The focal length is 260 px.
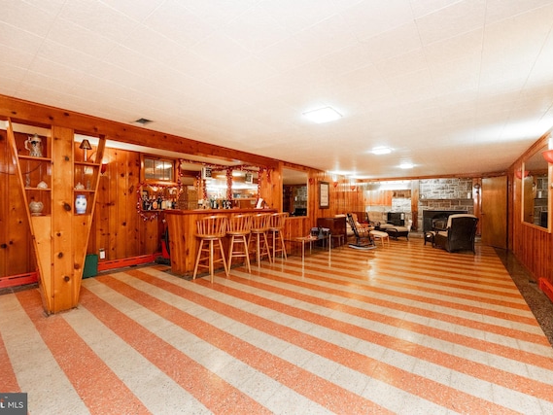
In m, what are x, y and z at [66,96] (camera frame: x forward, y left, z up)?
(2.90, 2.38, 1.26)

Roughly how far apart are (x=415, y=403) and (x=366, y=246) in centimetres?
646

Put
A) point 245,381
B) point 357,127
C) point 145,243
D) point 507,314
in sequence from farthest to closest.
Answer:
point 145,243 → point 357,127 → point 507,314 → point 245,381

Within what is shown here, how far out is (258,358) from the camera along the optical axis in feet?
7.35

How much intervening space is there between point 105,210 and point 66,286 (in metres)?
2.58

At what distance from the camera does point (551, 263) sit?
3848 mm

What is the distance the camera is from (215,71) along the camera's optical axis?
2.38m

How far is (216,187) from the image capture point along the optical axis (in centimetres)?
851

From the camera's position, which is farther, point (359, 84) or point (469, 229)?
point (469, 229)

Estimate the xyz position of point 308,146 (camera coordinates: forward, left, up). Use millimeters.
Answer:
(5450, -662, 1278)

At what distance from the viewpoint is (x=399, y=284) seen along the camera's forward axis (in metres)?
4.30

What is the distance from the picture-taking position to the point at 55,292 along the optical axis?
10.3 feet

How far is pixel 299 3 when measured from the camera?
157 cm

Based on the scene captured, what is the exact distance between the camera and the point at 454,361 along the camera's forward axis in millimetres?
2209

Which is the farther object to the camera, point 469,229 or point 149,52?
point 469,229

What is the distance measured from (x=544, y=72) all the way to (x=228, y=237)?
195 inches

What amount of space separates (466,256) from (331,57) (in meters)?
6.74

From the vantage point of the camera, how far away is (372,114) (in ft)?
11.5

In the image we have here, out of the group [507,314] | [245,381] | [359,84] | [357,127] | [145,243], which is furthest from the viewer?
[145,243]

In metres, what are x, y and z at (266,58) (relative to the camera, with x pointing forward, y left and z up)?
(2.17, 0.08, 1.24)

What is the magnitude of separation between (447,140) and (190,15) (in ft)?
16.4

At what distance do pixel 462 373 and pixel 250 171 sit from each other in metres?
7.18

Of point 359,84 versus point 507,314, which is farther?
point 507,314
